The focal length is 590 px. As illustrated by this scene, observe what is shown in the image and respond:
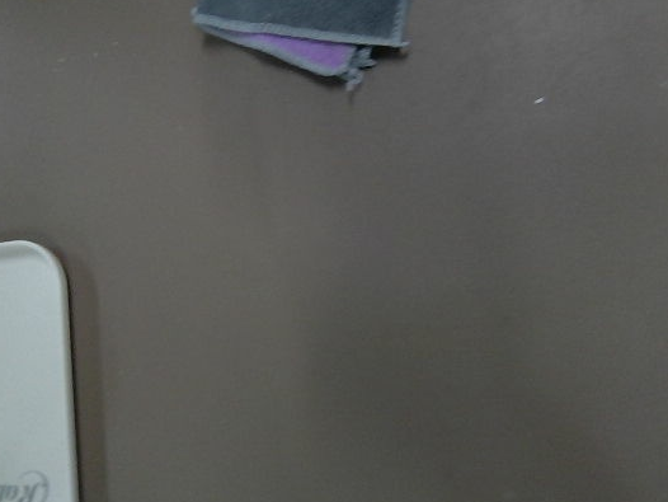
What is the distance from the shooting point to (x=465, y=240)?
330mm

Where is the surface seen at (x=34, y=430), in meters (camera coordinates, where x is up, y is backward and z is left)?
(-0.122, -0.400, 0.203)

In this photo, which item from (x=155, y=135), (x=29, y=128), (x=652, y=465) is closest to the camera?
(x=652, y=465)

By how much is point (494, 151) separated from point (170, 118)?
206 millimetres

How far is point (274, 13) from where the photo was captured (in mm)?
354

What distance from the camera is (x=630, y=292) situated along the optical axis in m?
0.308

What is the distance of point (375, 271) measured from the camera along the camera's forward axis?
0.343 m

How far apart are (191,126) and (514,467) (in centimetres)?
28.0

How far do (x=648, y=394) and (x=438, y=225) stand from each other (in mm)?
139

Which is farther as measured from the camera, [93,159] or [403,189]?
[93,159]

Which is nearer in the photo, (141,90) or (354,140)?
(354,140)

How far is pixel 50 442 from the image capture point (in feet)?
1.300

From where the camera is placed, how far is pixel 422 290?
335mm

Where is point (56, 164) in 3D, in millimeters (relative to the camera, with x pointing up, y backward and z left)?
(60, -404, 191)

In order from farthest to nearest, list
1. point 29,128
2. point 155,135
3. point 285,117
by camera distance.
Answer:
point 29,128 → point 155,135 → point 285,117

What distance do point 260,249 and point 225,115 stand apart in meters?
0.089

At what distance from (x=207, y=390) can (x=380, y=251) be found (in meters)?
0.140

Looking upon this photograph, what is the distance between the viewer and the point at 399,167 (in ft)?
1.120

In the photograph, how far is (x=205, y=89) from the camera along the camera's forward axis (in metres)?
0.376

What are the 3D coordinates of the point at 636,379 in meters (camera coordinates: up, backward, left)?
(-0.067, -0.306, -0.157)

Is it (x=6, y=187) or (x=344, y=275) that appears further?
(x=6, y=187)

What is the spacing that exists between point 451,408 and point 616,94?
0.192 metres

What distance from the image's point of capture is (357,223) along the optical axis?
0.347 m
